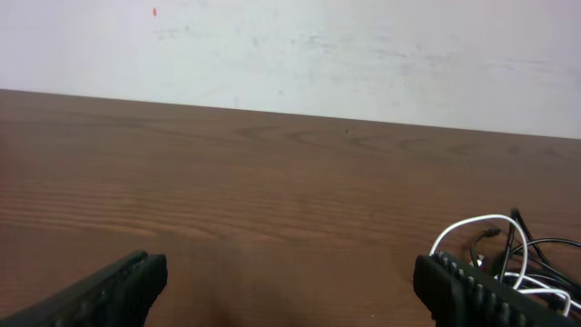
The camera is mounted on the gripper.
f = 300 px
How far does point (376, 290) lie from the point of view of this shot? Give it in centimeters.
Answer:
about 28.0 centimeters
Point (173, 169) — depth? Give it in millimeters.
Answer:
about 417 millimeters
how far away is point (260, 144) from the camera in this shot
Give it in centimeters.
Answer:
about 49.9 centimeters
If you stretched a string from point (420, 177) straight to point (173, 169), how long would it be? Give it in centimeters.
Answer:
about 37.2 centimeters
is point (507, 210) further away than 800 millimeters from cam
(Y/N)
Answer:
N
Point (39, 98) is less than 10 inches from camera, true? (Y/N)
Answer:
N
